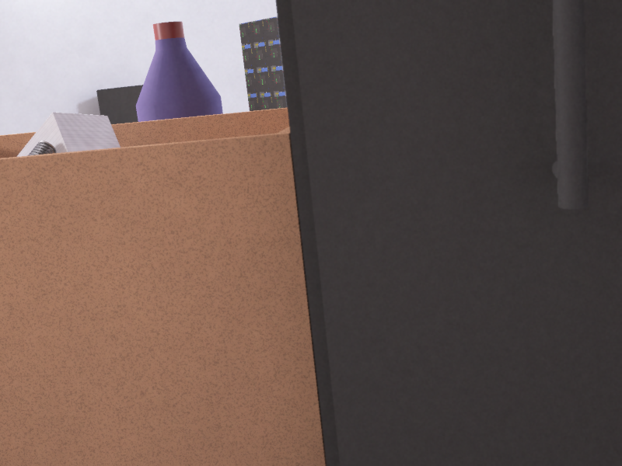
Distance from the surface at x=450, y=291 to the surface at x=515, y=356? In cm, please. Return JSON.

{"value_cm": 4.2}

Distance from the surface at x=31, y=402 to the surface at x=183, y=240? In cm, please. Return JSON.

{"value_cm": 15.8}

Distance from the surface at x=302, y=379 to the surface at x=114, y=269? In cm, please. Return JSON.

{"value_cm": 13.3}

